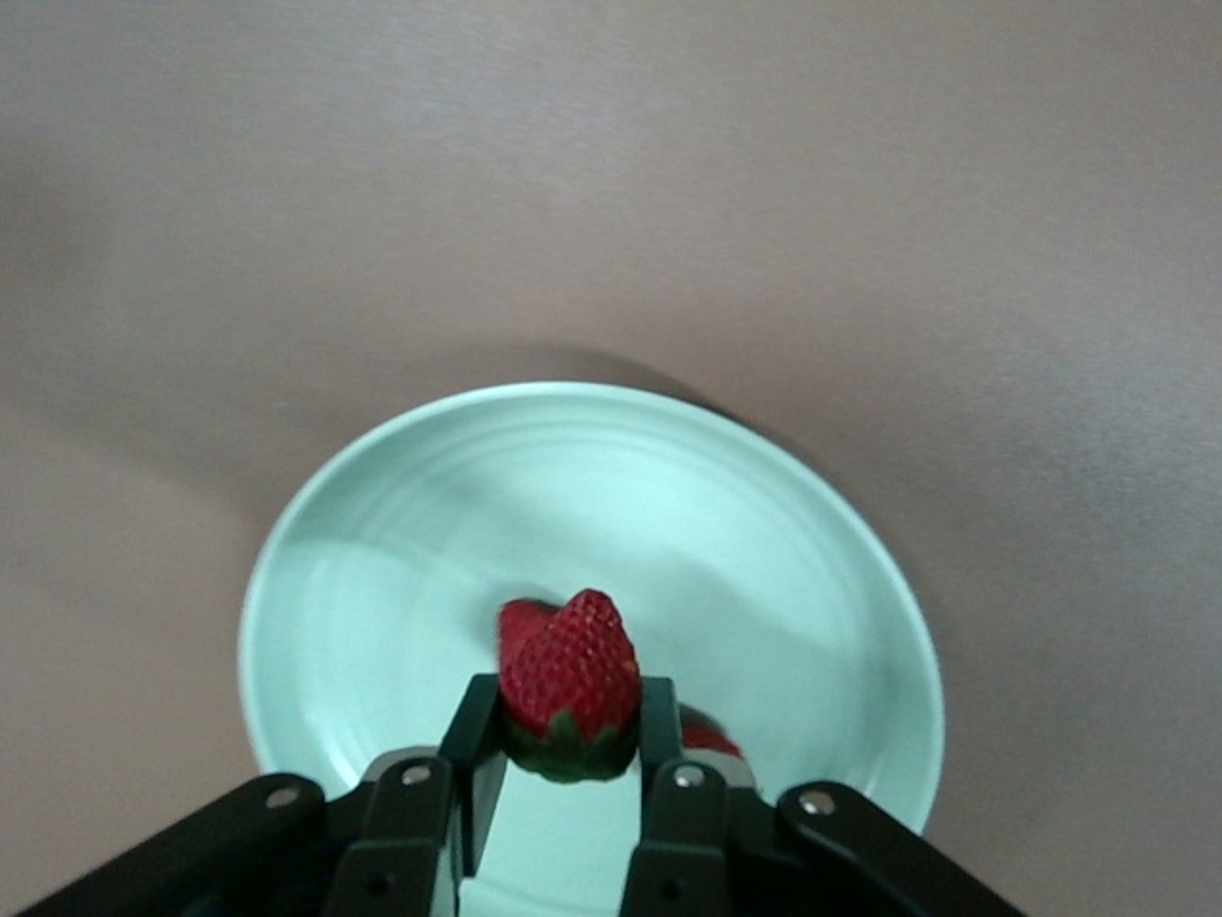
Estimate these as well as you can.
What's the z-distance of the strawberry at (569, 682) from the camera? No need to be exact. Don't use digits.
Fourteen centimetres

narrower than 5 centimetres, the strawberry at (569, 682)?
Yep

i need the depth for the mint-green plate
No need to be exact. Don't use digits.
Twenty-one centimetres

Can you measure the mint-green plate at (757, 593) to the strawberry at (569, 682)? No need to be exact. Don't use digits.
Eight centimetres

